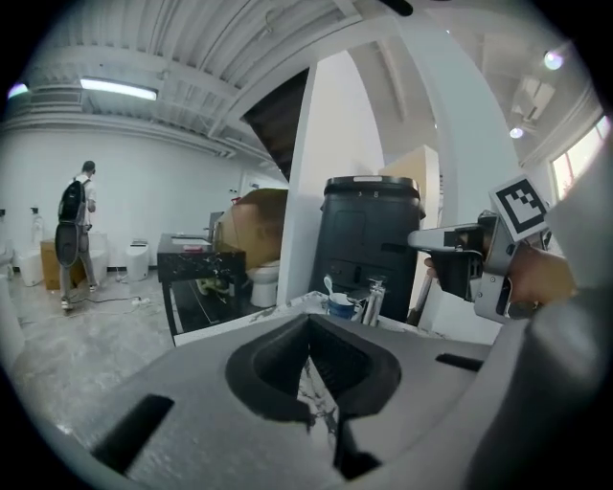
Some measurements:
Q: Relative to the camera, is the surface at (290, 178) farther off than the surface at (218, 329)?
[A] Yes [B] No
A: A
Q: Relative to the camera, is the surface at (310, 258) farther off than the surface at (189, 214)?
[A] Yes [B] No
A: B
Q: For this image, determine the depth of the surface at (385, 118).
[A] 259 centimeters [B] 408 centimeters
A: A
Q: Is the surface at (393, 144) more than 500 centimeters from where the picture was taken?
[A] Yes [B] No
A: B
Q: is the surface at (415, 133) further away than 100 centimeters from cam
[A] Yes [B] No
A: A
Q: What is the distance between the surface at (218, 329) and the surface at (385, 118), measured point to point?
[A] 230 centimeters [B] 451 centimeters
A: B
